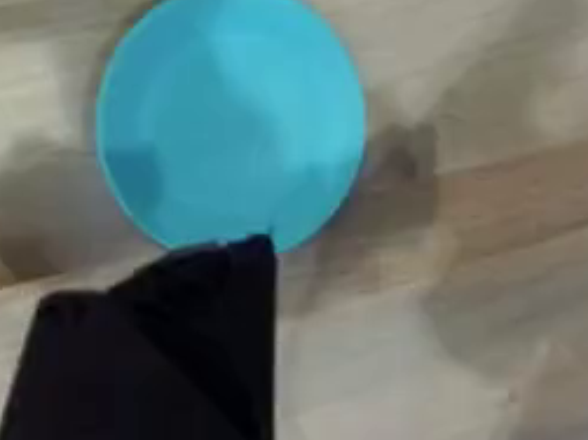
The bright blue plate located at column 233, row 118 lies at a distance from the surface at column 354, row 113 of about 0.05 m.
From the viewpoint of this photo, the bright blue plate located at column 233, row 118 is 0.35 m away.
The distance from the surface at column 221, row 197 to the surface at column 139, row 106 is 0.05 m.
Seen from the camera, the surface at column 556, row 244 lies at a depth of 0.42 m.
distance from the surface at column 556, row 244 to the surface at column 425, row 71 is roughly 0.11 m
